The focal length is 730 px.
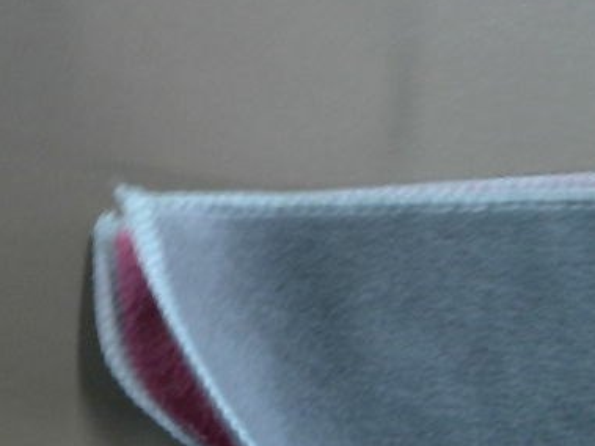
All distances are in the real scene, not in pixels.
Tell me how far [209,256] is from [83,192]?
0.040 meters

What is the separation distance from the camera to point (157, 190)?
0.672 feet

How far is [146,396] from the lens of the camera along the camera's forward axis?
0.645 feet

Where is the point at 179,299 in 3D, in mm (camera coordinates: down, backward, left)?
(21, -199, 32)

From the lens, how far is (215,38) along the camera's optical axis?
208 millimetres

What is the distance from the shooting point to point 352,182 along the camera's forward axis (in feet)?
0.681

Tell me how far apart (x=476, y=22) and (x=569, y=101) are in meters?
0.035

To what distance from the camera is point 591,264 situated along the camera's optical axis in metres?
0.208

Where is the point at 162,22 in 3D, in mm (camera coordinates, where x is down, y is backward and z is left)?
(-58, -207, 39)

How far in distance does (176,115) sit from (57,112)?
0.112 feet

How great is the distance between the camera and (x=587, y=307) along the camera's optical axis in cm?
20.7

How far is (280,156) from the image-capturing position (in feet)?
0.679

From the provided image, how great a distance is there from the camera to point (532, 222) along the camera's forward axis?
0.207 metres

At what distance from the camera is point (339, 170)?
208mm

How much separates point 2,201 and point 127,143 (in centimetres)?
3.9

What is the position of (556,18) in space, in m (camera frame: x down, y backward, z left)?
(-0.060, -0.213, -0.075)

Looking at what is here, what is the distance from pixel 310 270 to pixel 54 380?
0.077m

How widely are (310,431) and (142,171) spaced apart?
0.085m
